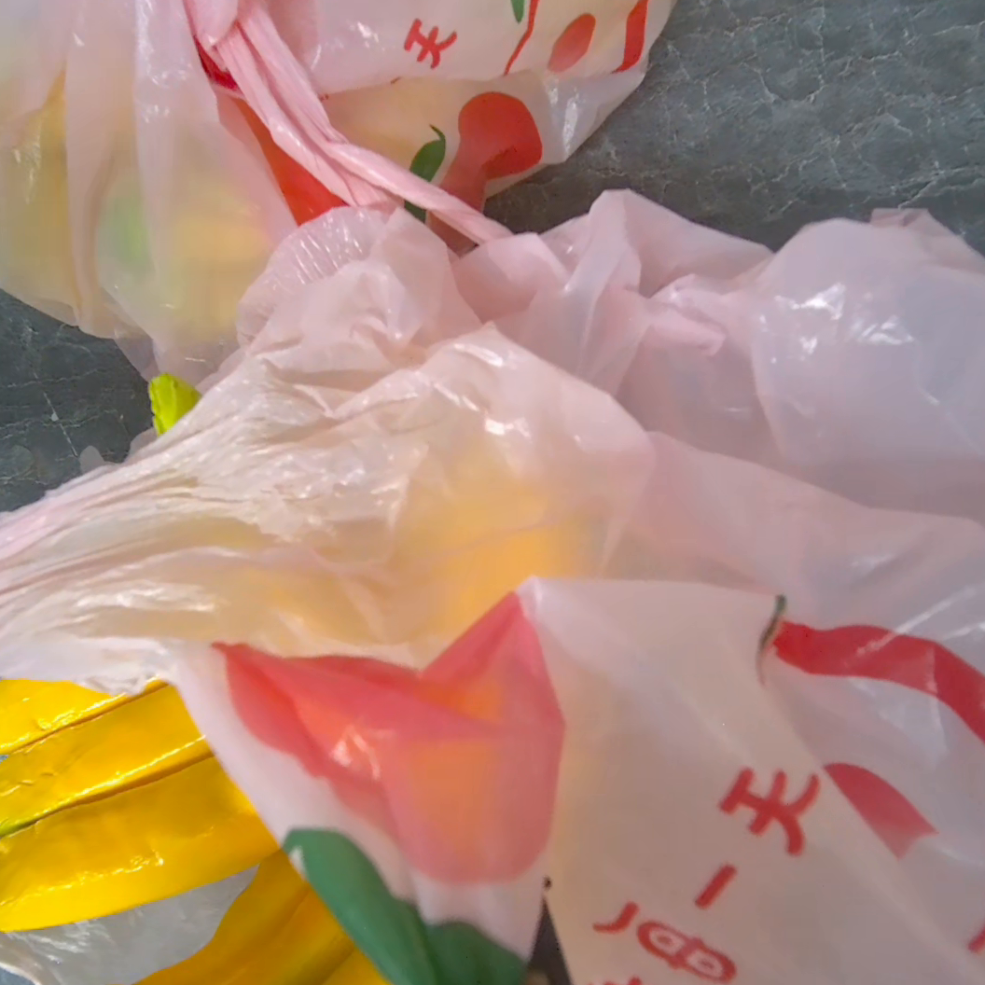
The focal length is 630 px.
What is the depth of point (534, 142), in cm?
24.7
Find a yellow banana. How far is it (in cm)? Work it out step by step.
Pixel: (34, 794)
Opposite edges: (59, 729), (86, 801)
Apparent size = √((86 - 59)² + (801 - 729)²) = 77 px
Real size ≈ 2.0 cm
Distance = focal length × real size / apparent size = 630 × 2.0 / 77 = 16.4 cm
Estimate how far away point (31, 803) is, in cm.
17.1
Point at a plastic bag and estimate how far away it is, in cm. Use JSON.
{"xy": [133, 130], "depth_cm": 17.4}
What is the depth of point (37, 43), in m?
0.168
